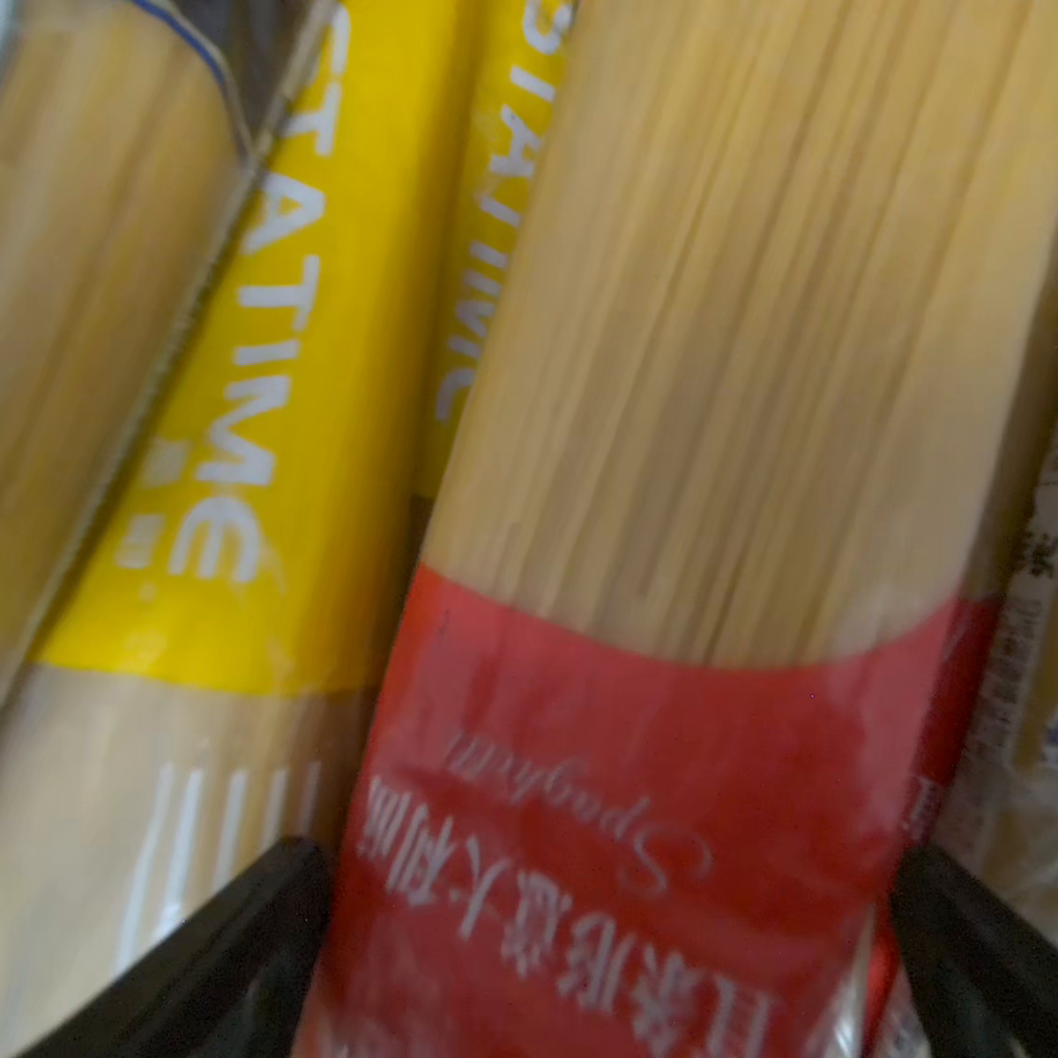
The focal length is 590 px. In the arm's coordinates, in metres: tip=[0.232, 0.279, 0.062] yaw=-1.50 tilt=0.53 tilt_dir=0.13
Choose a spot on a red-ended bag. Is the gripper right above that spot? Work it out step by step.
Red-ended bag: pixel (717, 368)
Spot straight below the gripper: (603, 867)
Error right in the picture ≈ 0.015 m
Error up in the picture ≈ 0.069 m
Picture right, in the arm's axes = (cos(yaw), sin(yaw)) = (cos(-1.50), sin(-1.50)) = (0.071, -0.997)
Picture up, in the arm's axes = (-sin(yaw), cos(yaw)) = (0.997, 0.071)
Move = error right * picture right + error up * picture up = 0.015 * (0.071, -0.997) + 0.069 * (0.997, 0.071) = (0.070, -0.010) m
Target = tip + move = (0.232, 0.279) + (0.070, -0.010) = (0.302, 0.269) m
Length of the move = sqrt(0.070^2 + (-0.010)^2) = 0.071 m
Lined up (within 0.02 m)? 0.071 >= 0.02, so no
